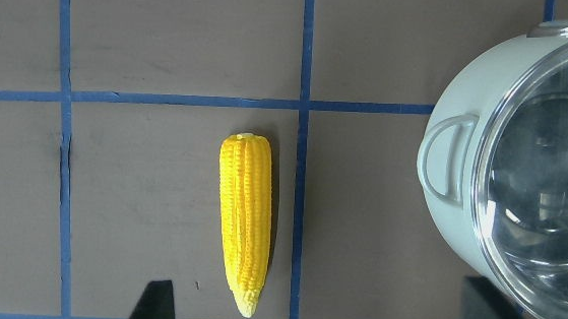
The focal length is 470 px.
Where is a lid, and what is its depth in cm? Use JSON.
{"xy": [537, 158], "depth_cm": 43.8}
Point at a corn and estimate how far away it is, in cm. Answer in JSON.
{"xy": [246, 154], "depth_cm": 43.4}
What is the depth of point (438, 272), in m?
0.49
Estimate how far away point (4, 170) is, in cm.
48.1
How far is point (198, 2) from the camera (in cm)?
46.6
